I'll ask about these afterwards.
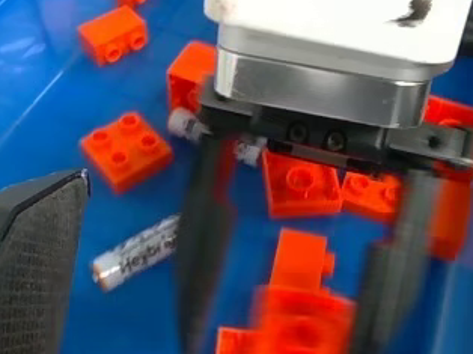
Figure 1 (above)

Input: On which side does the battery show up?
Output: left
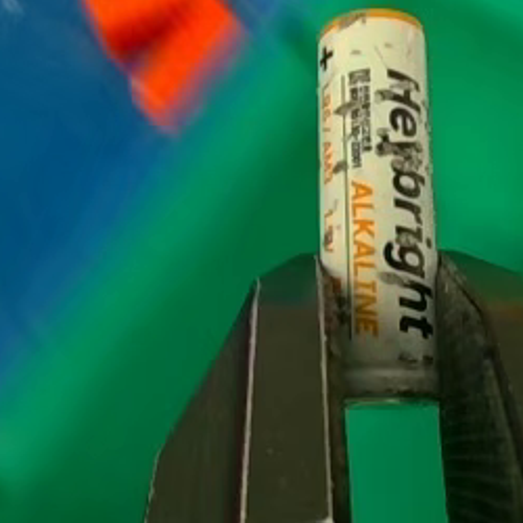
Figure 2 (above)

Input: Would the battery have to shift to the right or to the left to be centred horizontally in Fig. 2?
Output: left
